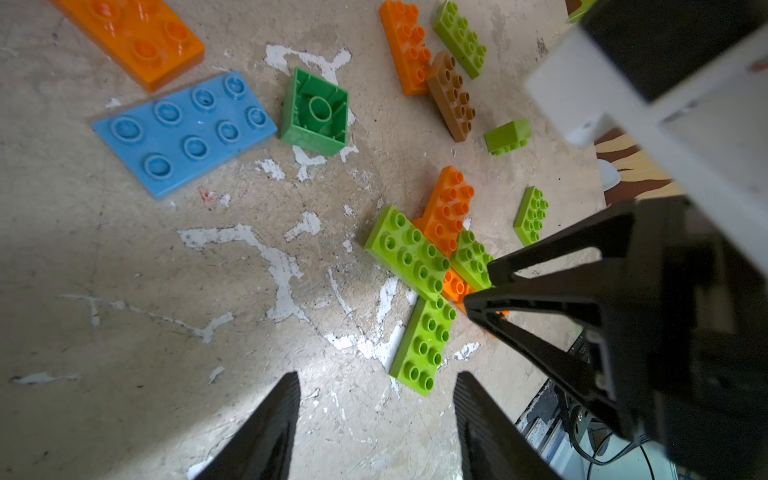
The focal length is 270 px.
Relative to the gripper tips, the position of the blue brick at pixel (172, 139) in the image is higher.
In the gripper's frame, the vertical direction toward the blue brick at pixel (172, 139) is up.
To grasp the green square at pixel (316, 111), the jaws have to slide left.
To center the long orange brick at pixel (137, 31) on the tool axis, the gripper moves 10.1 cm to the left and 10.9 cm up.
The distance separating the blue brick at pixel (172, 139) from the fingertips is 12.8 cm.
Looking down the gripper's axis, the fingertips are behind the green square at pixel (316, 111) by 10.3 cm.
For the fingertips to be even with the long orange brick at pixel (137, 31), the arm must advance 7.4 cm.
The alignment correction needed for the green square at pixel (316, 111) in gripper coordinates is 3.6 cm to the left and 7.9 cm up.
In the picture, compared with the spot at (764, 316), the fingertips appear lower.
